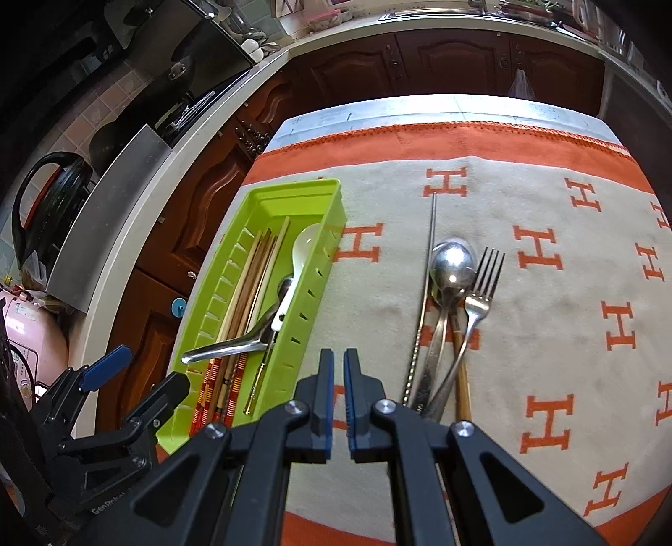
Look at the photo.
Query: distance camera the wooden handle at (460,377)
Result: about 15.9 cm
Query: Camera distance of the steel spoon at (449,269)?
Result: about 18.9 cm
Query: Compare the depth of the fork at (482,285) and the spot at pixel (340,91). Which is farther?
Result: the spot at pixel (340,91)
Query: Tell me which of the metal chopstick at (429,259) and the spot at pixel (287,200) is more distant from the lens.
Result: the spot at pixel (287,200)
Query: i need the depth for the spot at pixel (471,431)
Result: about 6.3 cm
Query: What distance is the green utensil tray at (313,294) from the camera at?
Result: about 21.5 cm
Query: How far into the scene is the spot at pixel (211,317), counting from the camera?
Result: about 24.2 cm
